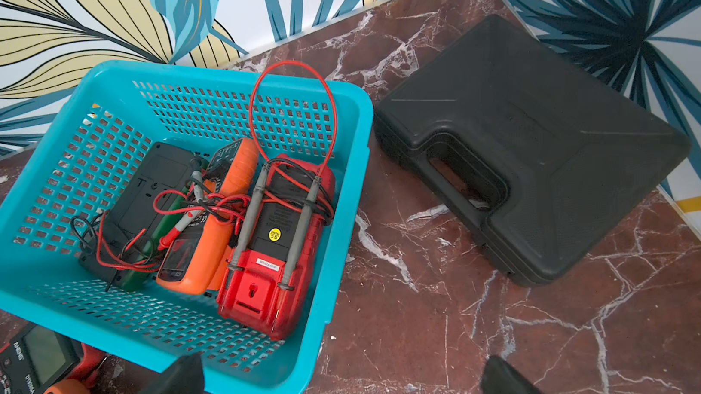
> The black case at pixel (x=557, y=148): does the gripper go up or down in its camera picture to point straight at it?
up
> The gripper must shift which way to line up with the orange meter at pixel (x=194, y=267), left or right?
left
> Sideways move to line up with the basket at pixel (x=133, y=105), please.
left: 270 millimeters
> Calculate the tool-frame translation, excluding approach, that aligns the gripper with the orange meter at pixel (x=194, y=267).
left: 138 millimeters / down: 85 millimeters
